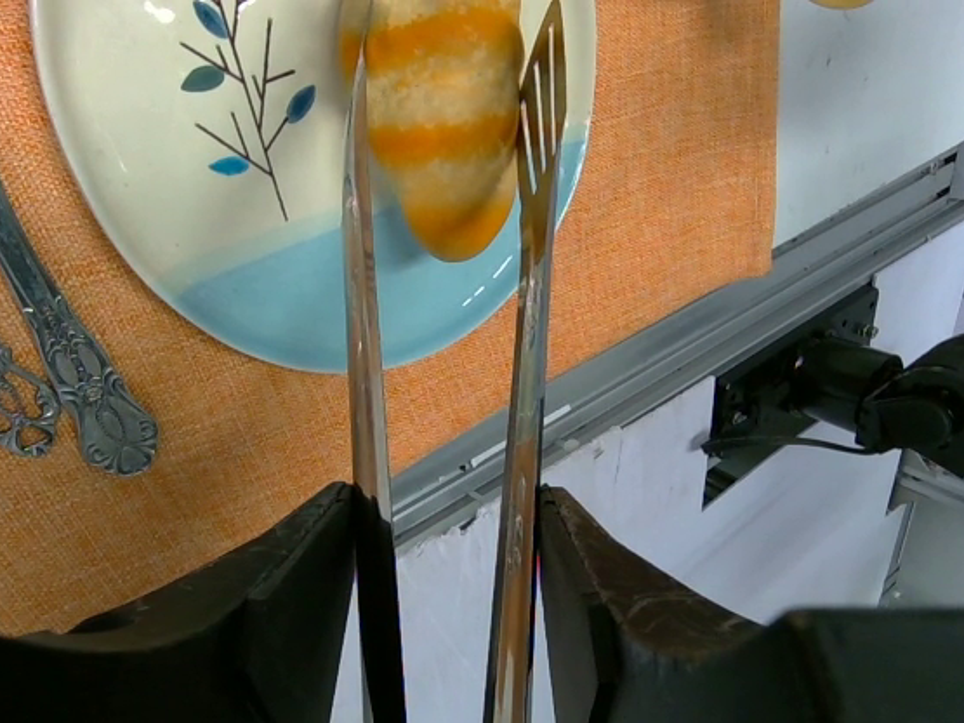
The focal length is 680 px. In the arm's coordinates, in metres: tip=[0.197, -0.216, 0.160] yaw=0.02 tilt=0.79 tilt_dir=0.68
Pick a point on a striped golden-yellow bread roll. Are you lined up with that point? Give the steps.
Striped golden-yellow bread roll: pixel (443, 59)
Going straight down, the gripper lands at: (232, 350)
Error right in the picture ≈ 0.065 m
Error up in the picture ≈ 0.093 m
Picture right, in the arm's axes = (cos(yaw), sin(yaw)) = (cos(0.02), sin(0.02)) = (1.000, 0.020)
Picture up, in the arm's axes = (-sin(yaw), cos(yaw)) = (-0.020, 1.000)
Move = error right · picture right + error up · picture up = 0.065 · (1.000, 0.020) + 0.093 · (-0.020, 1.000) = (0.063, 0.094) m
Target = tip + move = (0.197, -0.216) + (0.063, 0.094) = (0.260, -0.122) m
Distance to move = √(0.063² + 0.094²) = 0.113 m
Lined up (within 0.02 m)? 0.113 ≥ 0.02, so no
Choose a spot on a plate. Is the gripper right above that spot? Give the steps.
Plate: pixel (219, 207)
Going straight down, the gripper lands at: (232, 350)
Error right in the picture ≈ 0.004 m
Error up in the picture ≈ 0.049 m
Picture right, in the arm's axes = (cos(yaw), sin(yaw)) = (cos(0.02), sin(0.02)) = (1.000, 0.020)
Picture up, in the arm's axes = (-sin(yaw), cos(yaw)) = (-0.020, 1.000)
Move = error right · picture right + error up · picture up = 0.004 · (1.000, 0.020) + 0.049 · (-0.020, 1.000) = (0.003, 0.049) m
Target = tip + move = (0.197, -0.216) + (0.003, 0.049) = (0.200, -0.167) m
Distance to move = √(0.003² + 0.049²) = 0.049 m
Lined up (within 0.02 m)? 0.049 ≥ 0.02, so no
